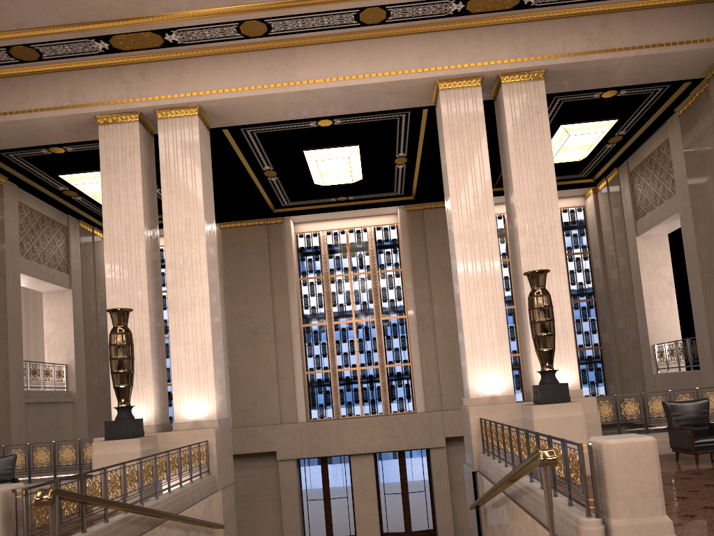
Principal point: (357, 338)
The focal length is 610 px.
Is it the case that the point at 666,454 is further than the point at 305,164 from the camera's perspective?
No

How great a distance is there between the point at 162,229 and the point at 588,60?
38.8 ft

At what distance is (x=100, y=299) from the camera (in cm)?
1656

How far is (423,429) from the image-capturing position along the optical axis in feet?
52.5

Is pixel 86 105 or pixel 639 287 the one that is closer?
pixel 86 105

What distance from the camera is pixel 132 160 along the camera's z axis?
1033cm

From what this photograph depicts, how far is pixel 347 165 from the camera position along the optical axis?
44.3ft

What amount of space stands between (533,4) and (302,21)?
3.67 meters

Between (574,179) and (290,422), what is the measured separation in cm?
998

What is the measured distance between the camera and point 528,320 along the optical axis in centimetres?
979

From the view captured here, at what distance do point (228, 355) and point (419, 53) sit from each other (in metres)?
9.55

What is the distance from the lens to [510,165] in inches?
395

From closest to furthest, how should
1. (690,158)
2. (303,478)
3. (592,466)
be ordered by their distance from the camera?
(592,466) < (690,158) < (303,478)

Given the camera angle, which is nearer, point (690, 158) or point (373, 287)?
point (690, 158)

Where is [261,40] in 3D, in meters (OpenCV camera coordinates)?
(-1.57, -4.92, 10.15)

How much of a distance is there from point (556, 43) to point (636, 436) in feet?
25.8

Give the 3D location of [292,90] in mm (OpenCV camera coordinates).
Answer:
(-1064, -4092, 10138)

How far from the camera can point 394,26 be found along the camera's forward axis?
1006 cm

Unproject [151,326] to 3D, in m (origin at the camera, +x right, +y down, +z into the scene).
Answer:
(-3.40, -0.19, 10.16)

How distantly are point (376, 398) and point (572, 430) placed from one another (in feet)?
30.7

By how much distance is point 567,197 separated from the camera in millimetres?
17319

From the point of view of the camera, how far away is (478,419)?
942cm

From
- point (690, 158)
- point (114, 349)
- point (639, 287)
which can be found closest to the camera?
point (114, 349)
